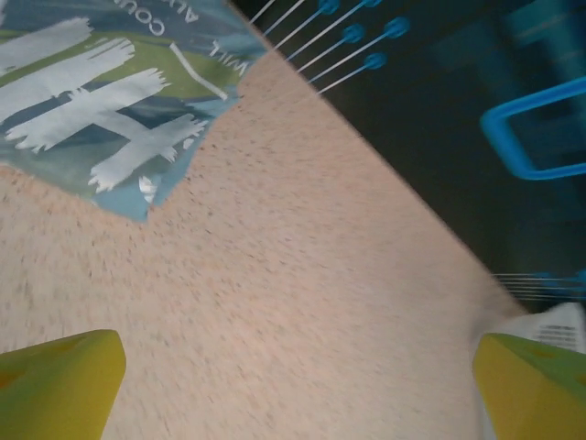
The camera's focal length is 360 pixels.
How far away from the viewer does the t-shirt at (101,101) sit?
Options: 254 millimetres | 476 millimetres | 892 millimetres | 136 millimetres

254 millimetres

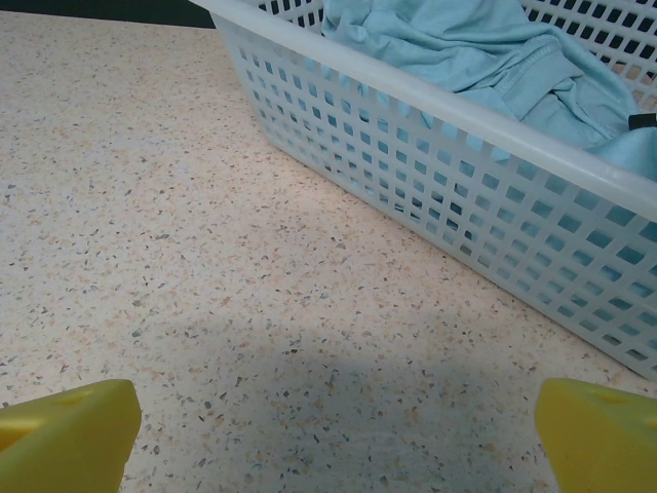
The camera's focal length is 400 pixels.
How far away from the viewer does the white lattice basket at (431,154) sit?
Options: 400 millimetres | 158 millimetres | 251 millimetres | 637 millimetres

158 millimetres

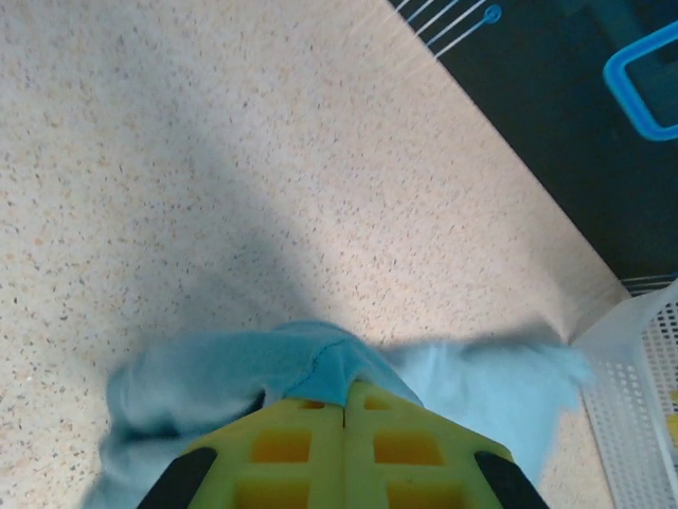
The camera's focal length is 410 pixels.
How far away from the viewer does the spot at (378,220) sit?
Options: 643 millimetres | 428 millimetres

428 millimetres

